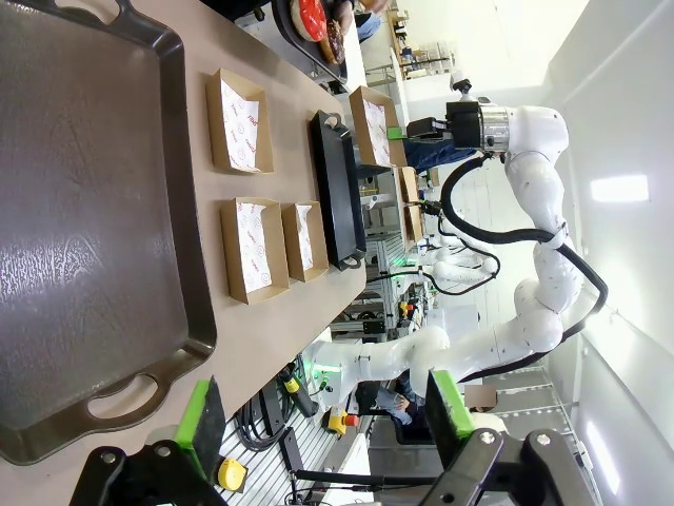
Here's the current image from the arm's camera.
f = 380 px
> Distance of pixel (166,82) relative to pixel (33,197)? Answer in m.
~0.22 meters
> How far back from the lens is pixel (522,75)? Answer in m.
~3.71 meters
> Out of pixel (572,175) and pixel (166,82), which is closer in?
pixel (166,82)
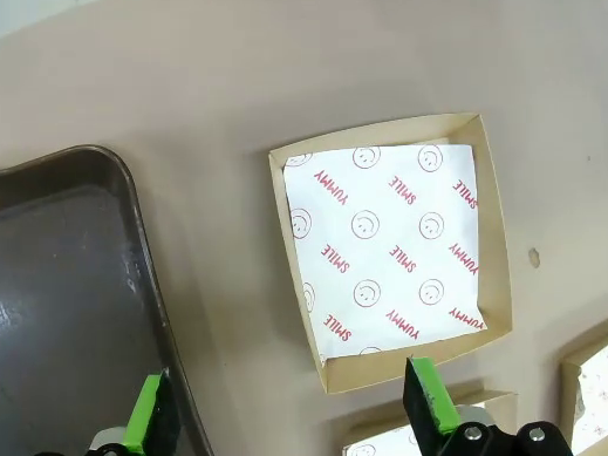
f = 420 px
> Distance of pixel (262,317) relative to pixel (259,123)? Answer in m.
~0.12 meters
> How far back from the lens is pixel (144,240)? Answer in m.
~0.22 meters
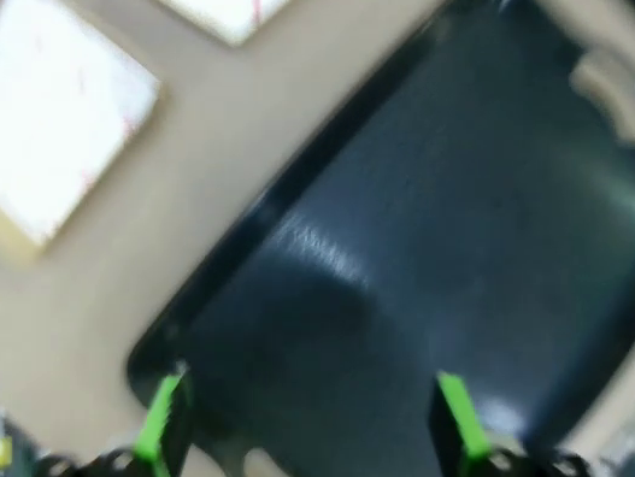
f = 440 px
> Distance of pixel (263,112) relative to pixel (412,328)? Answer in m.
~0.17 meters
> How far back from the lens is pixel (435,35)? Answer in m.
~0.26 meters
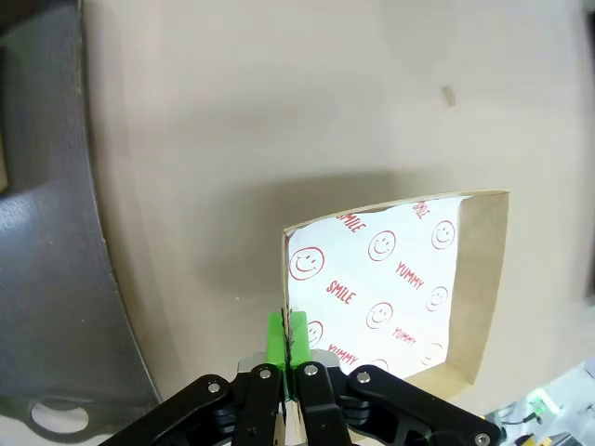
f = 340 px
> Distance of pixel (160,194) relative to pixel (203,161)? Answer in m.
~0.04 meters
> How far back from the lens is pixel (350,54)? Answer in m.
~0.21 meters
